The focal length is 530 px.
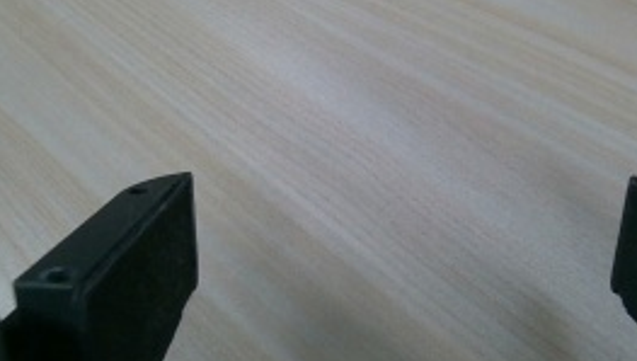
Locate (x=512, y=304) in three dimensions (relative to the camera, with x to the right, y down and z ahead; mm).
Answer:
(45, 29, 121)

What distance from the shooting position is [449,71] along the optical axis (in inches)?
5.88

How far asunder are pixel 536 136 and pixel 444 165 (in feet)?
0.087

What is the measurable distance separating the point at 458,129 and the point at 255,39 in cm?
6.8

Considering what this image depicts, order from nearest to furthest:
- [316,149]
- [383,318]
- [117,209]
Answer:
[117,209] → [383,318] → [316,149]

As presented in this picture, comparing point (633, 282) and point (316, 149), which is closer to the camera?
point (633, 282)

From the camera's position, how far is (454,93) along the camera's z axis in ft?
0.479

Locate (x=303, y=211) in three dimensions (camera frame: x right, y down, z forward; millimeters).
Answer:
(-3, 8, 137)

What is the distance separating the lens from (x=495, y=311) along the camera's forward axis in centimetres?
12.1

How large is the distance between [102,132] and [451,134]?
99 mm

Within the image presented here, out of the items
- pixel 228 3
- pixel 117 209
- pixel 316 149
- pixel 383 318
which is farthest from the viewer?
pixel 228 3

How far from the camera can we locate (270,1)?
0.169m

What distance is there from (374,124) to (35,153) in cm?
9.7

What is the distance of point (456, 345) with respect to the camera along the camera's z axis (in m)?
0.119

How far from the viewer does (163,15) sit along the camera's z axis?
6.76 inches

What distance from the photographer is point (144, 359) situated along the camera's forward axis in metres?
0.079

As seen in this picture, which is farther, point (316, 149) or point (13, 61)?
point (13, 61)

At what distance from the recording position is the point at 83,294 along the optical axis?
0.208 ft

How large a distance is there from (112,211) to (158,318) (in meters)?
0.018

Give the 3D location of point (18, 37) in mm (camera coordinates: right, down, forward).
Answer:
(-97, -47, 175)

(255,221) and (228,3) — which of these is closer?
(255,221)

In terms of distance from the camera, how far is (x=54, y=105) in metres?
0.162

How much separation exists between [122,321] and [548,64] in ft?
0.425
